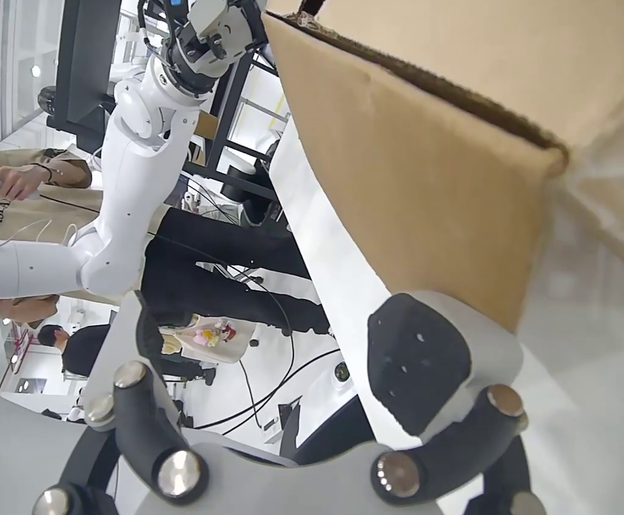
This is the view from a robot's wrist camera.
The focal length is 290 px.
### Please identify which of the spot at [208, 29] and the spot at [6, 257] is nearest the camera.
spot at [208, 29]

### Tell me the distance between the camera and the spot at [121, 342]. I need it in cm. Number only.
8.7

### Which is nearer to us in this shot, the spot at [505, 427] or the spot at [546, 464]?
spot at [505, 427]

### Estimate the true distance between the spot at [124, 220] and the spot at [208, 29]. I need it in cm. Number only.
35.1

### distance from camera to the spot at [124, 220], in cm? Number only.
47.8

